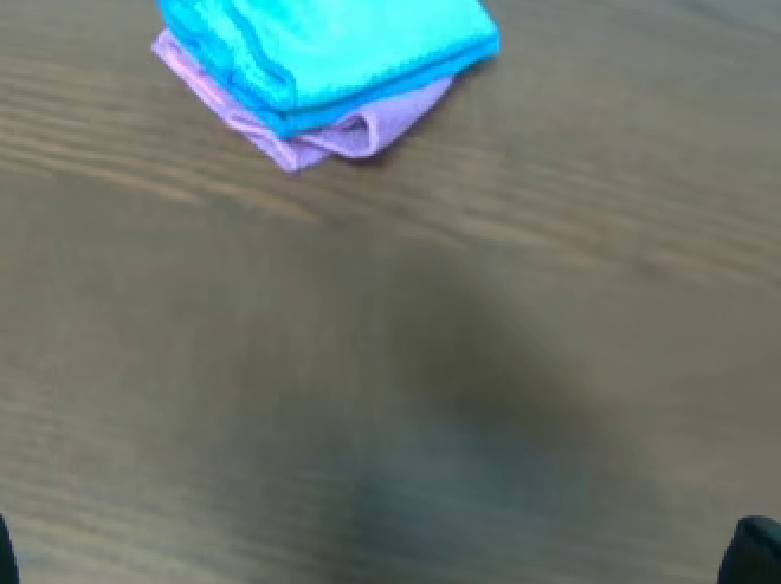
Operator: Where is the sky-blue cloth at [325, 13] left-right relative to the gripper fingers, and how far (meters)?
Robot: left by 0.018 m
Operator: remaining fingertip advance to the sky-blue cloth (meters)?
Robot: roughly 0.338 m
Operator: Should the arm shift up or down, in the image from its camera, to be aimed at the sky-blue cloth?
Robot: up
